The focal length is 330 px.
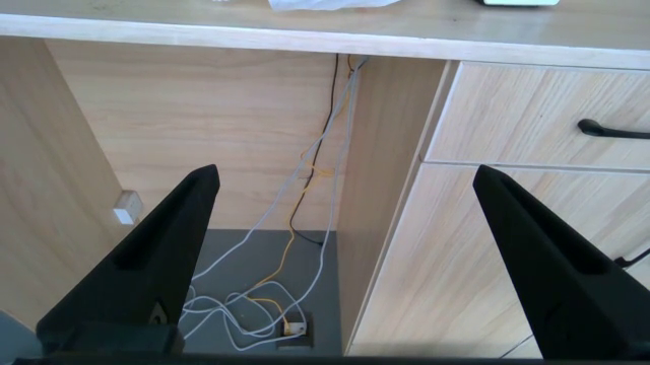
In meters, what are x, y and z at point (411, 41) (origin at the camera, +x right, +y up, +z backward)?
(0.075, 0.139, -0.306)

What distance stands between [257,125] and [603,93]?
2.520ft

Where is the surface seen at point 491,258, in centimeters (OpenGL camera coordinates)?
(27.3, -10.4, -58.1)

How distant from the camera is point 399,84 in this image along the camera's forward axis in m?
0.488

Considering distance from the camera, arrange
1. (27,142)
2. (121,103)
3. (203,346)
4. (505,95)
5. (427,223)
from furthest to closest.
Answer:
(203,346) > (121,103) > (27,142) > (427,223) > (505,95)

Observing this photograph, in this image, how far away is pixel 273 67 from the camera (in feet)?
2.718

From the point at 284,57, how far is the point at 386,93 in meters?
0.354

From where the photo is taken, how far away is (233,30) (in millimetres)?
295

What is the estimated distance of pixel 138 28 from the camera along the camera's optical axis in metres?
0.294

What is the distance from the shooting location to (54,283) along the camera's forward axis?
0.865m

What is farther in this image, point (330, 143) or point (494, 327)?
point (330, 143)

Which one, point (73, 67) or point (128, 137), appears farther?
point (128, 137)

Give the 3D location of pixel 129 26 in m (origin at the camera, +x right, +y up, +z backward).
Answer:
(-0.171, 0.147, -0.293)

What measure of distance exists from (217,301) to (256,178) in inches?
16.46

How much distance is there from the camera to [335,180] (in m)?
1.106

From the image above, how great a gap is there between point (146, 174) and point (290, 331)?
2.202 feet

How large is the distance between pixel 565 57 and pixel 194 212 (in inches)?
14.32

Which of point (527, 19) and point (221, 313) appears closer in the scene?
point (527, 19)

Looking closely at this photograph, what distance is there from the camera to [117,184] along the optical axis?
1088mm

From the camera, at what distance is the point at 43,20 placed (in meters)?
0.290

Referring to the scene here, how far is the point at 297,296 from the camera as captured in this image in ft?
3.765

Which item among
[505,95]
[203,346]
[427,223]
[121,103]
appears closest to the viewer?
[505,95]

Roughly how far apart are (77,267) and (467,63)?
1.071 m
